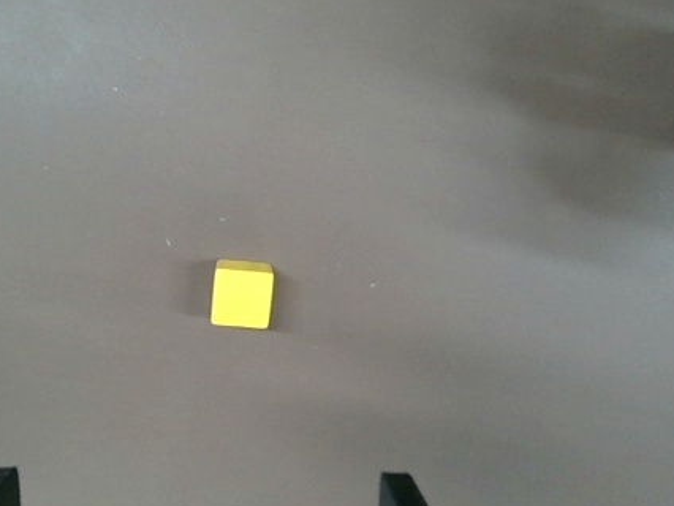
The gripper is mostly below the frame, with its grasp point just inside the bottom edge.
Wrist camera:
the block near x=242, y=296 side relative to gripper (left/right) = right
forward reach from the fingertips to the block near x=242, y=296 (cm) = 35.9
